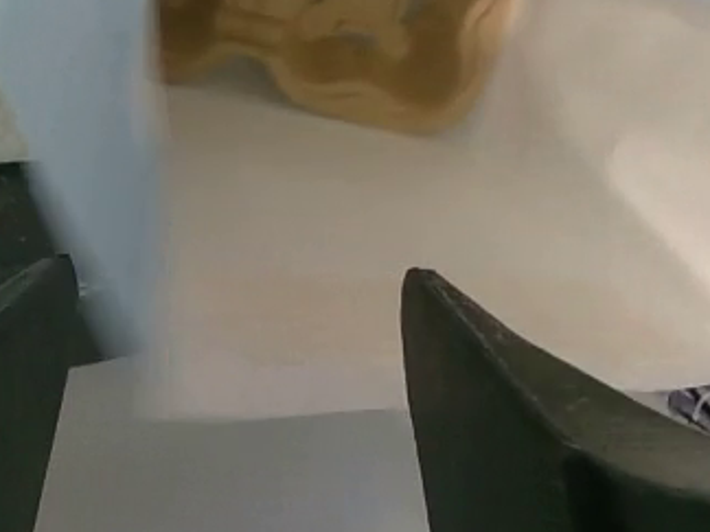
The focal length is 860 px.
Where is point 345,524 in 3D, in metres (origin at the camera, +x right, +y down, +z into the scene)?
(-0.010, 0.205, 0.710)

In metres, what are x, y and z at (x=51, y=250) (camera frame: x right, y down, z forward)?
(-0.159, -0.008, 0.437)

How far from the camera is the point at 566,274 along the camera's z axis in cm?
27.8

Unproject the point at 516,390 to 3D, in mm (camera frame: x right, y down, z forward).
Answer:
(16, 13, 93)

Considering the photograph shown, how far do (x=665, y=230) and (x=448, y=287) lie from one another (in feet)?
0.481

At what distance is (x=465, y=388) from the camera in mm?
108

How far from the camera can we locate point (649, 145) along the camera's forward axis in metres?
0.256

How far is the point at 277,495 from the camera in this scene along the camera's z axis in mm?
645

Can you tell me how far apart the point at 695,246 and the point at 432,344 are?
0.509ft

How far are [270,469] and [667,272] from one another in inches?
16.39

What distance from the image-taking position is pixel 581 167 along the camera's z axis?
0.908 feet

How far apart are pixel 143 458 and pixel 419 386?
0.449m

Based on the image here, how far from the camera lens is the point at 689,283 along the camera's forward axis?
0.261 metres

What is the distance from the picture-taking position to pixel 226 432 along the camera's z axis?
57.7 cm

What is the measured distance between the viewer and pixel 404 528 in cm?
76.0

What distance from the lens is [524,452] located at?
0.084m

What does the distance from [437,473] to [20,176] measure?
1.119 ft
